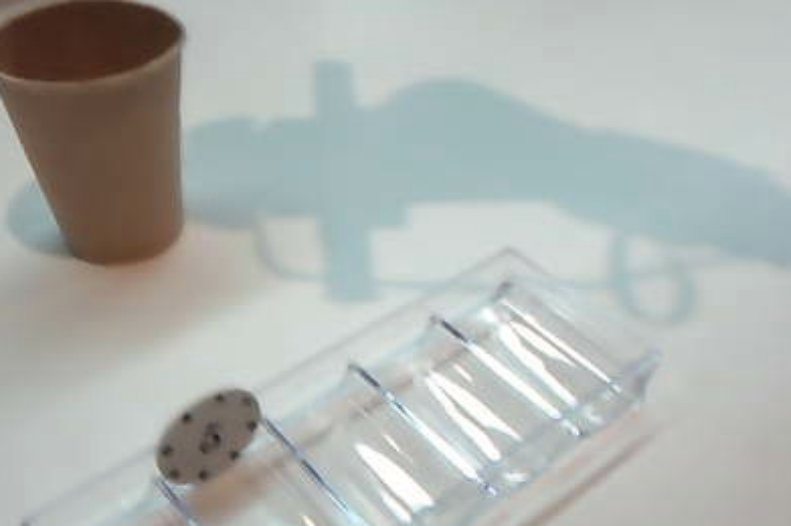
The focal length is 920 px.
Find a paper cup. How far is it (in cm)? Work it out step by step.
Location: (90, 130)
Endpoints: (15, 131), (181, 131)
Size in the image = 181 − 15 = 166 px
Physical size ≈ 6.1 cm
Distance = focal length × physical size / size in the image = 920 × 6.1 / 166 = 33.8 cm
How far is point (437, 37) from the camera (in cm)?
54.6
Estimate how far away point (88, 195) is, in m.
0.363
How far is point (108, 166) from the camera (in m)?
0.352
